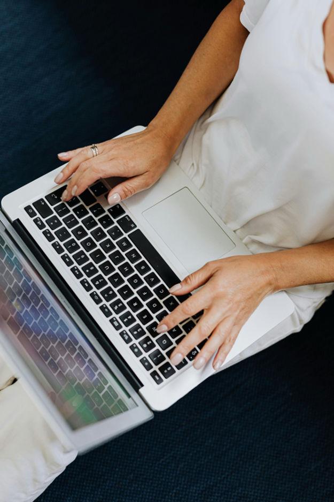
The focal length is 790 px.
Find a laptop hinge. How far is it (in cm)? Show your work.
Location: (77, 305)
Opposite edges: (14, 220), (139, 387)
Apparent size = sqrt((139 - 14)**2 + (387 - 220)**2) = 209 px
Physical size ~ 25.6 cm
Depth = focal length * physical size / apparent size = 790 * 25.6 / 209 = 96.8 cm
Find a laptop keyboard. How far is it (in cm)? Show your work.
Location: (117, 274)
Opposite edges: (57, 189), (184, 369)
Apparent size = sqrt((184 - 57)**2 + (369 - 189)**2) = 220 px
Physical size ~ 27.5 cm
Depth = focal length * physical size / apparent size = 790 * 27.5 / 220 = 98.8 cm
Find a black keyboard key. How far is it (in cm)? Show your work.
Location: (154, 258)
Opposite edges: (132, 232), (175, 283)
Apparent size = sqrt((175 - 132)**2 + (283 - 232)**2) = 67 px
Physical size ~ 8.4 cm
Depth = focal length * physical size / apparent size = 790 * 8.4 / 67 = 99.0 cm
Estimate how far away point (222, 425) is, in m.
1.326
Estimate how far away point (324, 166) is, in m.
0.907
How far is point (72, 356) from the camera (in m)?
0.933
